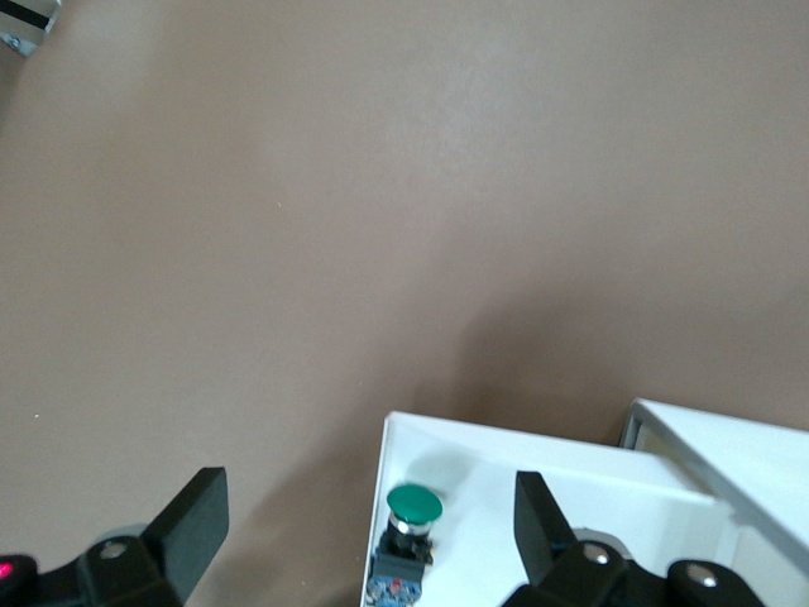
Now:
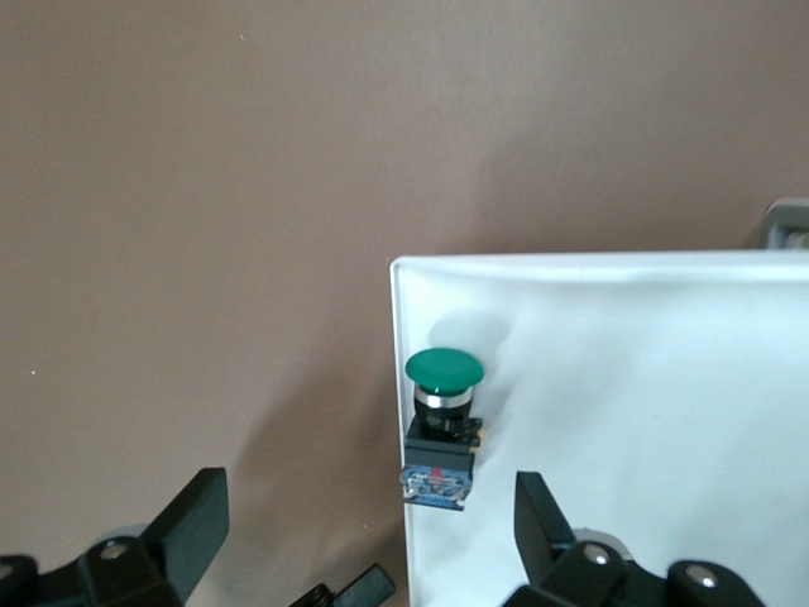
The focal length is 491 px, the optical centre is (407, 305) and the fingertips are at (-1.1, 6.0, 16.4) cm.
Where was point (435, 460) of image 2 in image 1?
[396, 572]
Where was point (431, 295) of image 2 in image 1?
[412, 442]
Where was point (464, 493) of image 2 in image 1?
[414, 600]
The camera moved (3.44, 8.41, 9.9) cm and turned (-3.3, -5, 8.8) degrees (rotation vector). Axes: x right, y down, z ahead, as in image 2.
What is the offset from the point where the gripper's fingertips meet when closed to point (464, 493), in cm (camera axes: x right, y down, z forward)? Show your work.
In image 1: (414, 600)
Lens distortion: small
Without the rotation = (414, 600) rotated by (3.3, 5, -8.8) degrees = (498, 558)
Parallax in y = 558 - 493 = 65 px
Pixels from centre = 558 - 305 = 253 px
Depth = (focal length × move down - pixels from centre × move ahead) / parallax = (491 × 8.41 - 253 × 9.9) / 65 = (4129.31 - 2504.7) / 65 = 1624.61 / 65 = 25.0 cm
Right of the camera = (x - centre x) × depth / focal length = (464 - 407) × 25.0 / 491 = 2.9 cm
Down from the camera = (y - centre y) × depth / focal length = (493 - 305) × 25.0 / 491 = 9.6 cm
From the fingertips = (right, down, depth) - fingertips = (2.9, 9.6, 25.0) - (-1.1, 6.0, 16.4) = (4.0, 3.6, 8.6) cm
Between the fingers? no
